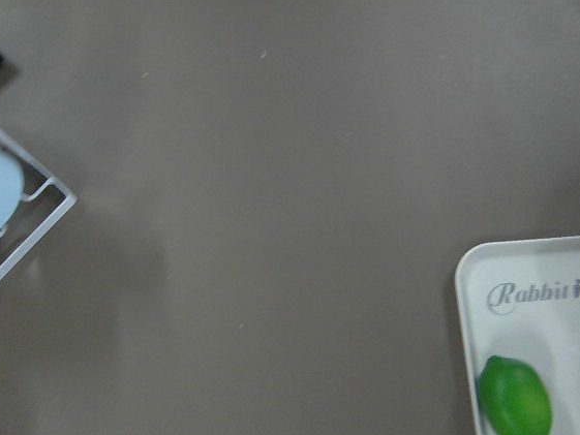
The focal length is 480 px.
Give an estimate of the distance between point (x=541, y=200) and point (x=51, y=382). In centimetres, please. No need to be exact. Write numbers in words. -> Forty-six centimetres
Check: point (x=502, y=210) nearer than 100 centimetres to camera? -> Yes
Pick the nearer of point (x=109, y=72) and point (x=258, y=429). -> Point (x=258, y=429)
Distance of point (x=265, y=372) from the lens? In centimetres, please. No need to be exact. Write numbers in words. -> Forty centimetres
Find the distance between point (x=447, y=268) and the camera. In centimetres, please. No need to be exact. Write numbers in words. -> Forty-three centimetres
